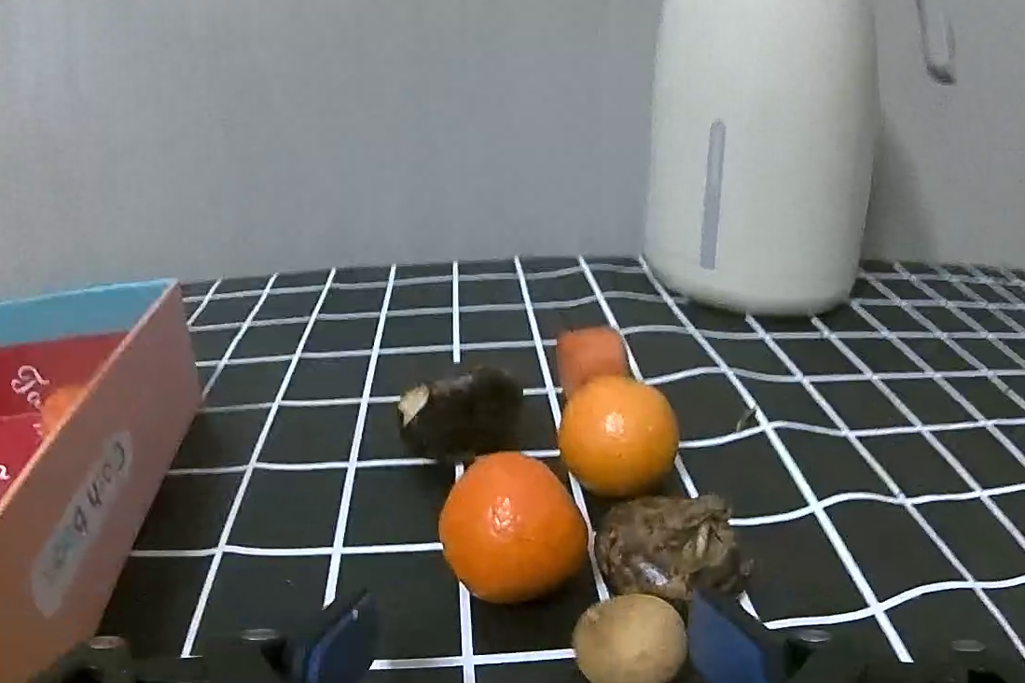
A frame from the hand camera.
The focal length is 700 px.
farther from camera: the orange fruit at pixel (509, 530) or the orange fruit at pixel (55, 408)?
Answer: The orange fruit at pixel (55, 408)
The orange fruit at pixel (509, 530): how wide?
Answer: Approx. 3.6 centimetres
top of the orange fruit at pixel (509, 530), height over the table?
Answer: Approx. 3.5 centimetres
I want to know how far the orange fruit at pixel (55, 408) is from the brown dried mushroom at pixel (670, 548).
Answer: Approx. 23.3 centimetres
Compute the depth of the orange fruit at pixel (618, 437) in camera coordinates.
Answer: Approx. 20.9 centimetres
